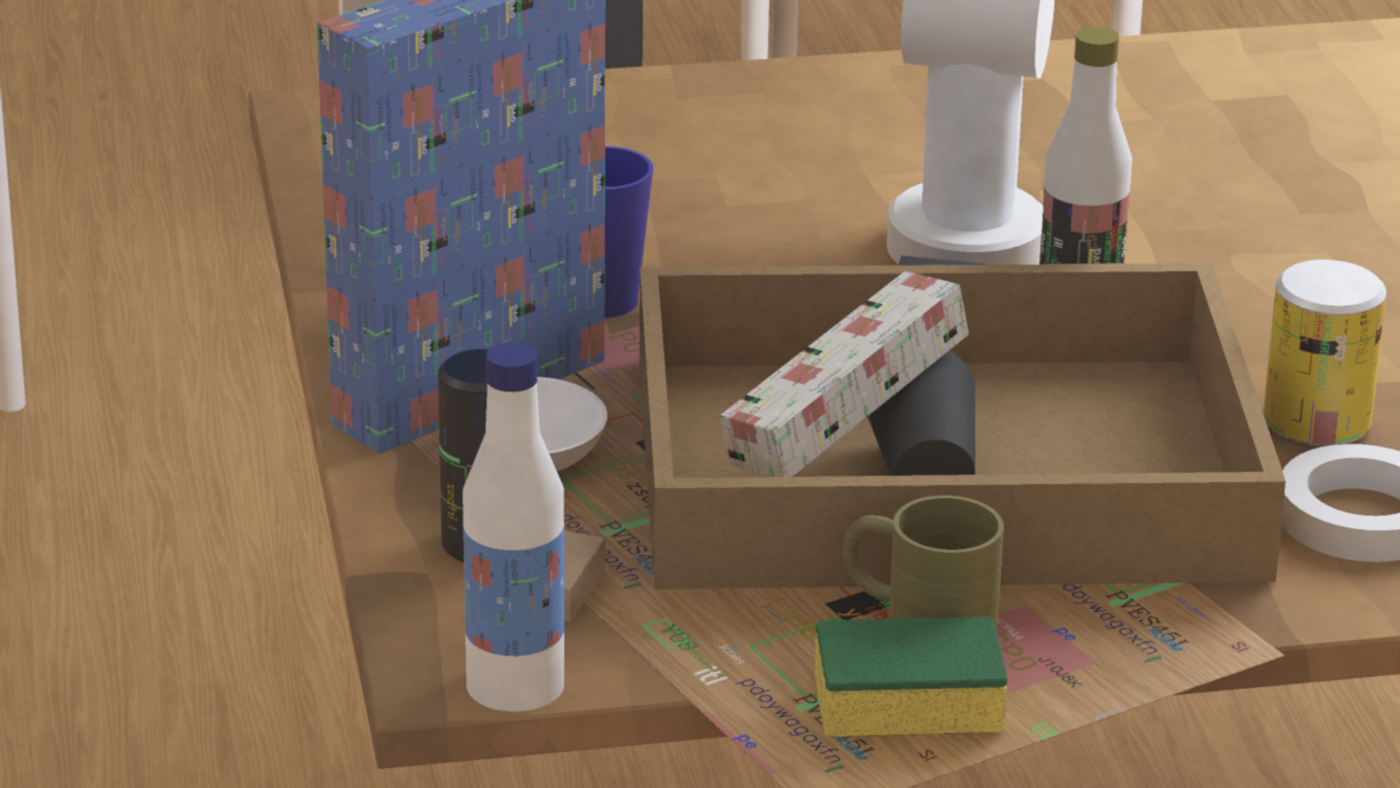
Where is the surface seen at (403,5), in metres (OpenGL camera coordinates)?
(-0.193, 0.253, -2.586)

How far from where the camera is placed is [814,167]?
10.071ft

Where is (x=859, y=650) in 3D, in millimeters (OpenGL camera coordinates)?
(97, -155, -2400)

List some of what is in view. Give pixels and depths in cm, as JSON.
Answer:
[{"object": "bottle", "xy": [513, 546], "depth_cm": 235.2}, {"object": "sponge", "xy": [910, 676], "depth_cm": 237.6}]

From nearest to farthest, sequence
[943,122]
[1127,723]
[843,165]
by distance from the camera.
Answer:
[943,122]
[843,165]
[1127,723]

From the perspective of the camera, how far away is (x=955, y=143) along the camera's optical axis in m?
2.870

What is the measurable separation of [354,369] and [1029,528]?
475 mm

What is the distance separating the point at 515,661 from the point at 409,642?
4.28 inches

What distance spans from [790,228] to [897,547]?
1.906 feet

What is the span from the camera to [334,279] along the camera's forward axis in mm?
2646

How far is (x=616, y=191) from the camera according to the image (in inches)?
109.89

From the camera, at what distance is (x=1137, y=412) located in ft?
8.970

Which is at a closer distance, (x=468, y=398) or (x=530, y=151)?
(x=468, y=398)

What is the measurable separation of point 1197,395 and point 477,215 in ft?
1.704

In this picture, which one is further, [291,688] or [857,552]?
[291,688]

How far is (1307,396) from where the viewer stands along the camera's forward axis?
2681 millimetres

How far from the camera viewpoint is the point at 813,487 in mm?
2500

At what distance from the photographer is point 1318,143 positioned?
3.120m
